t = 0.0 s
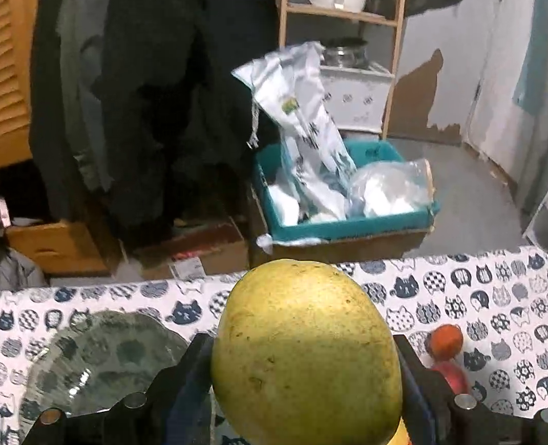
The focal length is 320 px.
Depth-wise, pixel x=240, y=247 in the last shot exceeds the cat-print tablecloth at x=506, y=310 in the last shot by 38.0cm.
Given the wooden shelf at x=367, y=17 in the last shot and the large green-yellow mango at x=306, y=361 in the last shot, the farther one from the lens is the wooden shelf.
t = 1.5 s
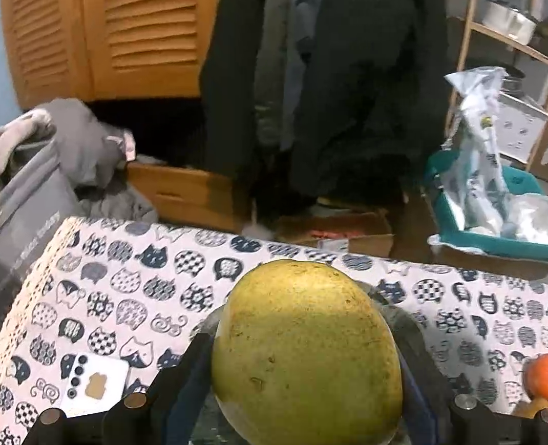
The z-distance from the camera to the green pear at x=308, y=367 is 7.6cm.
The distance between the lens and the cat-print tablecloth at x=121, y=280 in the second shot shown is 36.9cm.
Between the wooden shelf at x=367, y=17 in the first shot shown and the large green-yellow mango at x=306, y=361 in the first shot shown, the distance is 79.5cm.
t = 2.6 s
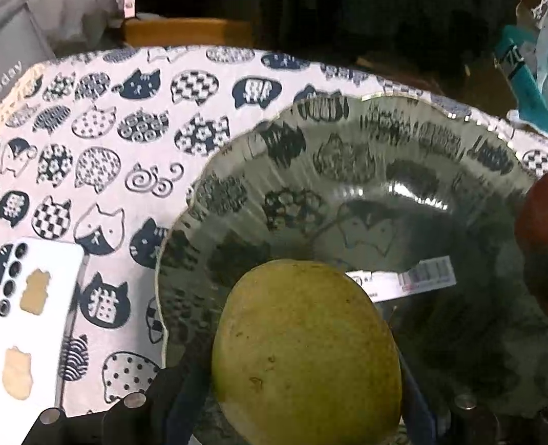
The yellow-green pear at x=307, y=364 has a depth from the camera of 7.6cm.
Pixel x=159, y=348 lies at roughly 16.5cm from the camera.
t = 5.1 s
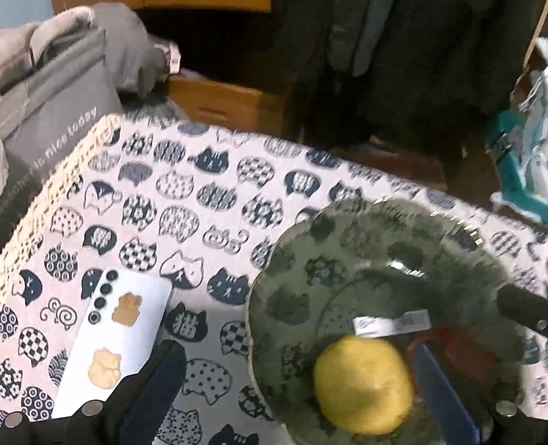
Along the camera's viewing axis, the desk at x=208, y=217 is 31.7cm out.
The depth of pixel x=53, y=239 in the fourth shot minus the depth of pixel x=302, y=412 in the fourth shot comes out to 5.7cm.
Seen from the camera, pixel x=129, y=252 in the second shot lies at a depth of 40.0cm.
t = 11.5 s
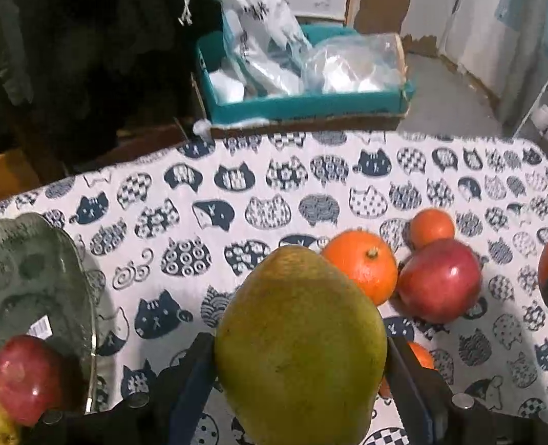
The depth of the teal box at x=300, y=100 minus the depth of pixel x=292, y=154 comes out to 12.1cm.
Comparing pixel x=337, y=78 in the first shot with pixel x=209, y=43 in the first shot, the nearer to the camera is pixel x=209, y=43 in the first shot.
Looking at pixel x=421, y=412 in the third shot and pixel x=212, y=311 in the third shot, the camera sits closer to pixel x=421, y=412 in the third shot.
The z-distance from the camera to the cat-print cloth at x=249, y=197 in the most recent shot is 29.3cm.
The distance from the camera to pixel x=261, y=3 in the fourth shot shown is 52.2cm.
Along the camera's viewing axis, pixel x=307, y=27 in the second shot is 43.7cm out.
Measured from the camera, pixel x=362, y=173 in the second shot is 66.3cm away.
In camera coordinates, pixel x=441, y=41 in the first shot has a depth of 131.1cm.
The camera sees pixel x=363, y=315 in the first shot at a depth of 8.7cm.
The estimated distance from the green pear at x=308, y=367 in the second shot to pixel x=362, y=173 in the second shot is 63.1cm.
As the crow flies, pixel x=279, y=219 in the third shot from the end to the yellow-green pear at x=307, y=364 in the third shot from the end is 13.1cm.
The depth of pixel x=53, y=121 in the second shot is 54.5cm.
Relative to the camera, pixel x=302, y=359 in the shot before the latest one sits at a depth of 24.7cm.
